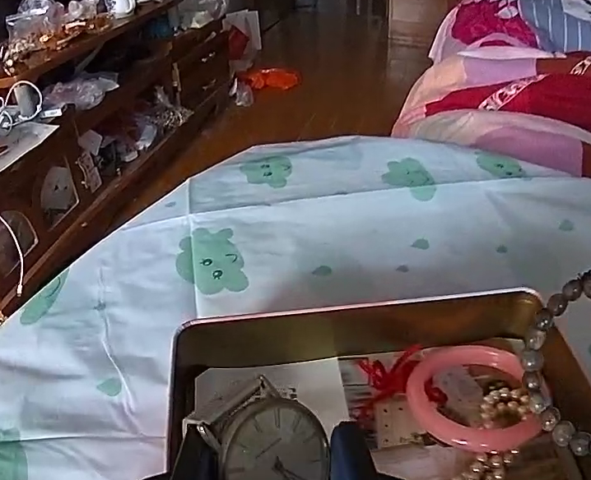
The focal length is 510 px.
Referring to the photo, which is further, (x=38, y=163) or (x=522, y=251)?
(x=38, y=163)

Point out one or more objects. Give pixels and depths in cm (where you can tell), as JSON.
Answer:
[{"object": "watch", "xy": [276, 468], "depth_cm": 10.6}, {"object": "bead bracelet", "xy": [579, 390]}]

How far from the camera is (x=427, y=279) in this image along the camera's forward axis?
0.336m

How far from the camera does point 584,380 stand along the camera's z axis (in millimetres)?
212

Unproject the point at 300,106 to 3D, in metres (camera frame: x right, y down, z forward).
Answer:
(0.026, -0.579, 2.140)

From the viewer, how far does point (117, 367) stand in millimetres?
270

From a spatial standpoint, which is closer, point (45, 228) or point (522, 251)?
point (522, 251)

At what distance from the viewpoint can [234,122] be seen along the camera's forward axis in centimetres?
200.6

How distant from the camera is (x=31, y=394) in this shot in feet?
0.814

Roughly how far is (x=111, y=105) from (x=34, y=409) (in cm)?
128.6

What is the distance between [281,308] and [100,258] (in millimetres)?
140

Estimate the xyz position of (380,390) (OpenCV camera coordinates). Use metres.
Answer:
(0.047, 0.080, 0.262)

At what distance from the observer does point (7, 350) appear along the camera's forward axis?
0.912 ft

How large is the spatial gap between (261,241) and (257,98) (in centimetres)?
195.9

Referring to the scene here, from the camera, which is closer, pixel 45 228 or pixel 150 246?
pixel 150 246

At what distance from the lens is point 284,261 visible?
0.347 metres

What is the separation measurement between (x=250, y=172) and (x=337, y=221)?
0.326 ft

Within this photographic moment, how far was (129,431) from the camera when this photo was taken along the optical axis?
23.9cm
